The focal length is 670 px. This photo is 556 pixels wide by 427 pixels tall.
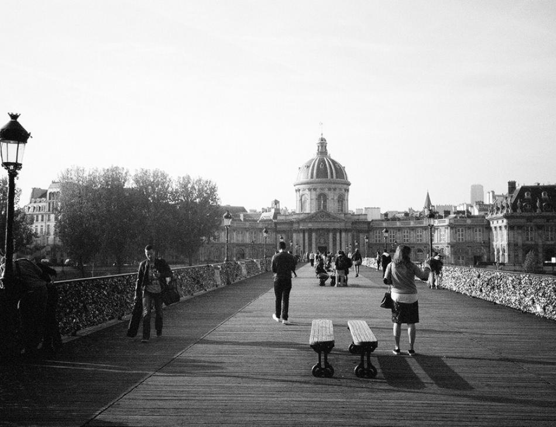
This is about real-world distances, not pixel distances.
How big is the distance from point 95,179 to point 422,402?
61.6m

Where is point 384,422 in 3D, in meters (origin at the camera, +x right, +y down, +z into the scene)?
(1.15, 2.26, 7.19)

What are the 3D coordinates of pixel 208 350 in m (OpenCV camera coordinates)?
(-1.24, 2.46, 11.91)

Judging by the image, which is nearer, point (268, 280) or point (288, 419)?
point (288, 419)

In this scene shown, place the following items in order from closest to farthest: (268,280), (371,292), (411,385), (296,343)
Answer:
(411,385)
(296,343)
(371,292)
(268,280)

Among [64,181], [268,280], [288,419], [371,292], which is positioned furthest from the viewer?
[64,181]

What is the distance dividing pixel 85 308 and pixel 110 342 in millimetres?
2141

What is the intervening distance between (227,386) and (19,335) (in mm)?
4109

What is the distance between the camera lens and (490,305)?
21719mm

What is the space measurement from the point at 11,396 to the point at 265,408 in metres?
3.26

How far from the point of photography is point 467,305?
22.0 m

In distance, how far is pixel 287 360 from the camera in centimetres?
1088

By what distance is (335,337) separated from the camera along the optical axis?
44.4 ft

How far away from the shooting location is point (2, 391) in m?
8.65

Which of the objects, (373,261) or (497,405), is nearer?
(497,405)

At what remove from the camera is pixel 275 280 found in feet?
53.5

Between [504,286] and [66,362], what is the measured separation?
1543 cm

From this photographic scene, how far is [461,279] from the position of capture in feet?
92.9

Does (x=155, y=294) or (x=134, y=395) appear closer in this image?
(x=134, y=395)

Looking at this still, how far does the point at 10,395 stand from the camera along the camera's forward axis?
8.40 metres

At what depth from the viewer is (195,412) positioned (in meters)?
7.61

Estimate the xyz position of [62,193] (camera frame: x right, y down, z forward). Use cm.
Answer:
(-2092, -191, 6469)

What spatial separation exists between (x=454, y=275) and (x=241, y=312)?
563 inches
